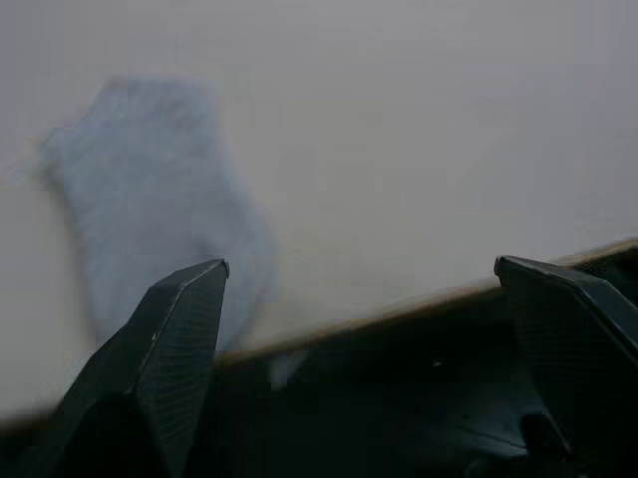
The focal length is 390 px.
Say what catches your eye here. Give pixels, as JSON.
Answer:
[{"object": "sock", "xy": [151, 190]}]

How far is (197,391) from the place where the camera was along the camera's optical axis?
78 millimetres

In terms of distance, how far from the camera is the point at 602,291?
0.223 ft

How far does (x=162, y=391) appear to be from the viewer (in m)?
0.06

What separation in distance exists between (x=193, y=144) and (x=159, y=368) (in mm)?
177

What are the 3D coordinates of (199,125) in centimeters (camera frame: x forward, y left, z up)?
(22.5, 6.7, 6.5)

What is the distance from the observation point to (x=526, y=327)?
88 millimetres

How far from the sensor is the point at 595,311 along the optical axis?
2.55 inches

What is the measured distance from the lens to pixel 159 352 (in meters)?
0.06

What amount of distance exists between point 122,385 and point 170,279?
30 mm

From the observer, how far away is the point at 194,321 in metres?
0.08

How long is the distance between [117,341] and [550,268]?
0.09 meters

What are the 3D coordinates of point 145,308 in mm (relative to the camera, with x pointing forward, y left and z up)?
(69, 30, -12)

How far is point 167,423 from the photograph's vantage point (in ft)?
0.21
